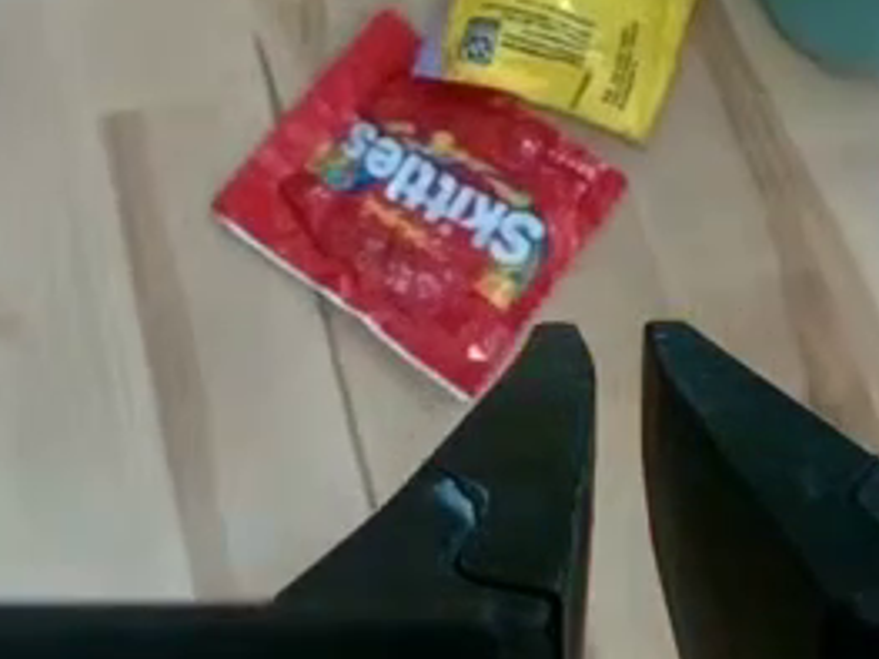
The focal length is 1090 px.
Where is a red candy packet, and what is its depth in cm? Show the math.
Pixel: (412, 192)
Opposite edges: (296, 109), (549, 290)
Size in pixels = sqrt((549 - 296)^2 + (290 - 109)^2) = 311 px
Physical size ≈ 8.2 cm
Depth = focal length * physical size / size in pixels = 1090 * 8.2 / 311 = 28.7 cm
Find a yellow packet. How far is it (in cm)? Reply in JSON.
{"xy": [576, 1], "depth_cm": 29.0}
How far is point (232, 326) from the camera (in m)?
0.273
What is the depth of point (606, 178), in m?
0.290
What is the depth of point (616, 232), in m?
0.291
